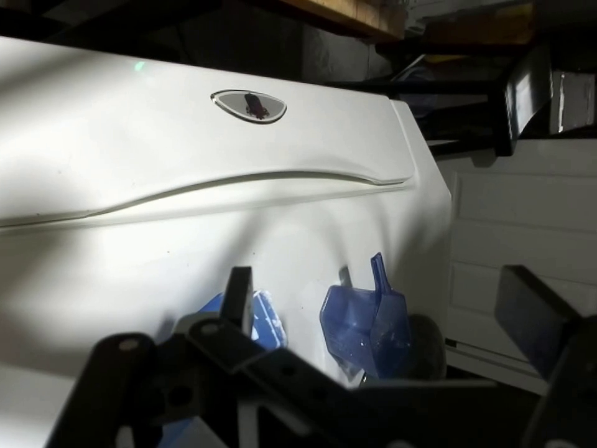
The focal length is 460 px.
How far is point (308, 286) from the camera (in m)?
0.439
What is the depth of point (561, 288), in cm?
154.0
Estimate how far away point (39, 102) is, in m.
0.293
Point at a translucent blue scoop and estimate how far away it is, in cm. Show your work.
Location: (364, 315)
Endpoints: (327, 345), (405, 303)
Apparent span = √((405 - 327)² + (345 - 303)²) = 89 px
Actual span ≈ 9.0 cm
Distance from the camera = focal length × actual span / apparent span = 460 × 9.0 / 89 = 46.5 cm
